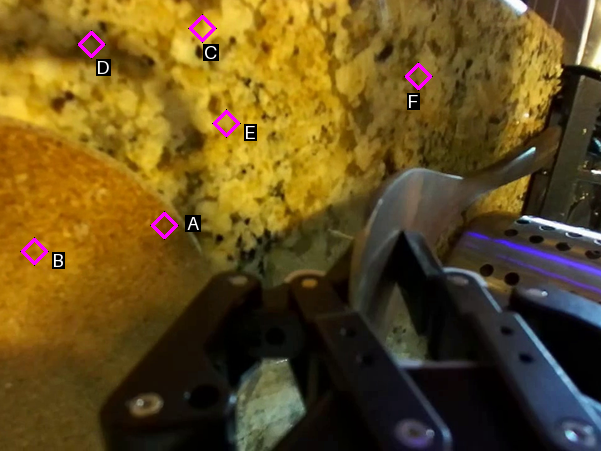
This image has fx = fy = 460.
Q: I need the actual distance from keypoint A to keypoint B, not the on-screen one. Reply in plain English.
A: 37mm
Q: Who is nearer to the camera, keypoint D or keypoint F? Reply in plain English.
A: Keypoint D is in front.
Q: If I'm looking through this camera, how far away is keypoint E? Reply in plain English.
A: 164mm or so.
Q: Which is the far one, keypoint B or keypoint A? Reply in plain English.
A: Probably keypoint A.
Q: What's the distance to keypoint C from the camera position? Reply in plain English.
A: Roughly 150mm.
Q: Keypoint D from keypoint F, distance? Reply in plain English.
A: Roughly 157mm in a straight line.
